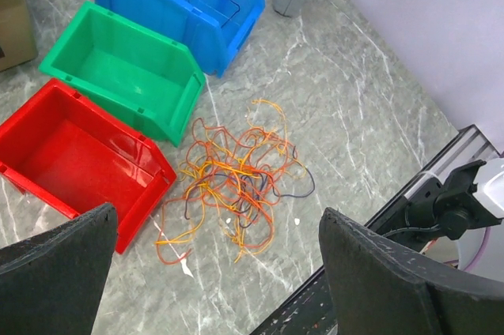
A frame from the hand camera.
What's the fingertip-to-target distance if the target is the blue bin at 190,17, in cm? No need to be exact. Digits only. 37
